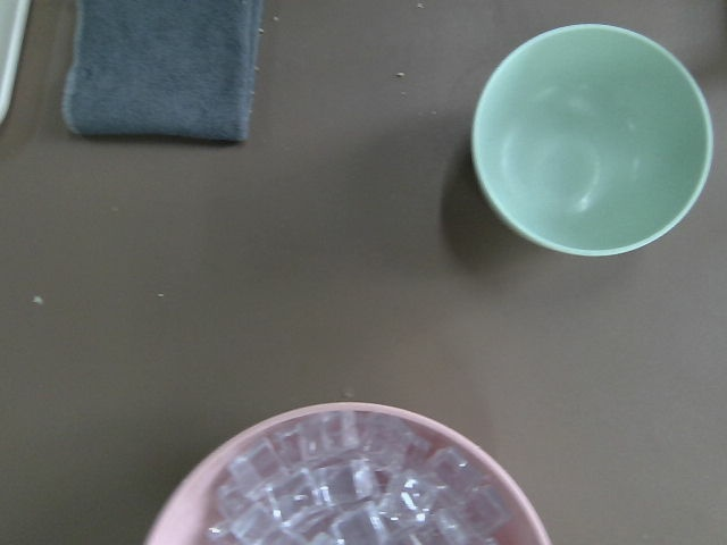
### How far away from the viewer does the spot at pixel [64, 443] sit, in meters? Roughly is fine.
0.34 meters

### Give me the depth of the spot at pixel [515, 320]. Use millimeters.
346 millimeters

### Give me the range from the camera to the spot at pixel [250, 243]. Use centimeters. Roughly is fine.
35 centimeters

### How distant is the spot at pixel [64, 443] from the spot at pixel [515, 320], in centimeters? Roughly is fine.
31 centimeters

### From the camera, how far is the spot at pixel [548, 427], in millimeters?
339 millimeters

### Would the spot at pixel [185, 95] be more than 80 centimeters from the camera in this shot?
nope

